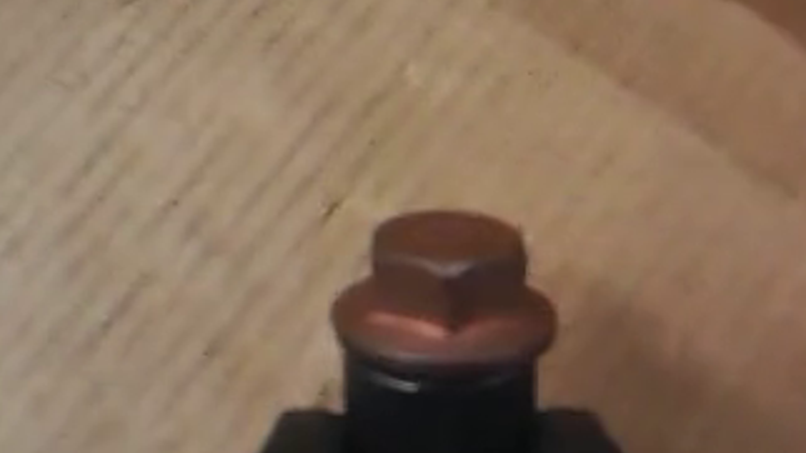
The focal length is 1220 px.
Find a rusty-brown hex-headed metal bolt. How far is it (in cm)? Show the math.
Location: (446, 304)
Endpoints: (342, 297), (530, 287)
Size in pixels = √((530 − 342)² + (297 − 287)²) = 188 px
Physical size ≈ 1.7 cm
Distance = focal length × physical size ÷ size in pixels = 1220 × 1.7 ÷ 188 = 11.0 cm
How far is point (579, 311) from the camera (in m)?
0.153
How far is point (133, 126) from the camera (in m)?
0.165
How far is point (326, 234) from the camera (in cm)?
15.9
